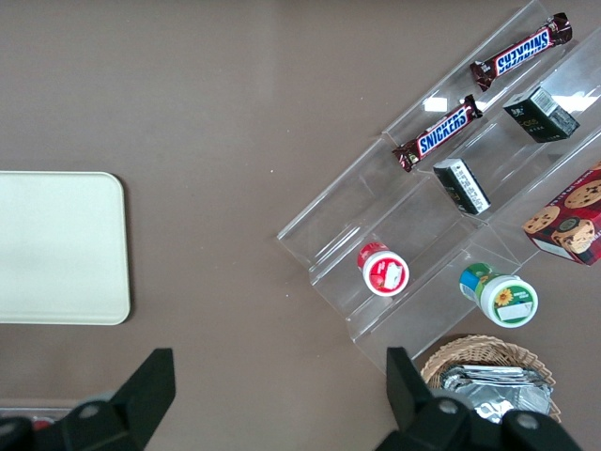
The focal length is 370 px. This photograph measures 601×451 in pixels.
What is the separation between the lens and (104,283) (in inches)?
24.27

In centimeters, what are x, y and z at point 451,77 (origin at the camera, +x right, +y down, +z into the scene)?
(21.4, -21.5, 55.3)

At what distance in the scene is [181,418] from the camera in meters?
0.655

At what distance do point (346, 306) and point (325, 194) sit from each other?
0.595 feet

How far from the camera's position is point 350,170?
0.577 meters

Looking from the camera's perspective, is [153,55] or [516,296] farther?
[153,55]

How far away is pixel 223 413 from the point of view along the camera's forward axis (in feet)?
2.134

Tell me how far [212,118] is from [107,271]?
0.303 m

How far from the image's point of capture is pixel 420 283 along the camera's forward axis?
0.517 metres

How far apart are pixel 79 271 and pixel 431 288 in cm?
55.4

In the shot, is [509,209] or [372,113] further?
[372,113]

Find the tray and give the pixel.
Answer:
(57, 246)

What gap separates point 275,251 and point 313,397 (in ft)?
0.868

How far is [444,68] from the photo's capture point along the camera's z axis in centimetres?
55.9

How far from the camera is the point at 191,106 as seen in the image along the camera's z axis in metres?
0.574

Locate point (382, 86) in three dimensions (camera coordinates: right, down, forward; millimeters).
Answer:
(115, -206, 565)

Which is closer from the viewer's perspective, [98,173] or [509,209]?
[509,209]

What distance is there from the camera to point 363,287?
1.925 ft
